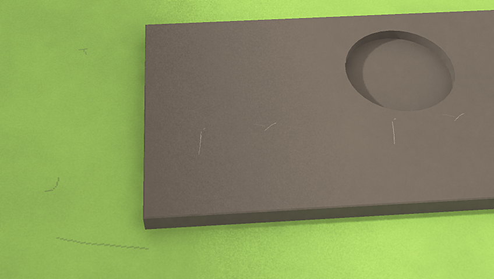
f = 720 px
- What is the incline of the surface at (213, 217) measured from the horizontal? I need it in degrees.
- 89 degrees
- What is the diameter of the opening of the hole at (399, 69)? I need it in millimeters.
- 49 millimeters
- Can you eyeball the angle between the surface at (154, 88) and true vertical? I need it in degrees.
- 90 degrees
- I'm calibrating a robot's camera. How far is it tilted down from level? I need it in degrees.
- 53 degrees
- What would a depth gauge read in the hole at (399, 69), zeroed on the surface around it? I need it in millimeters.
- 5 millimeters
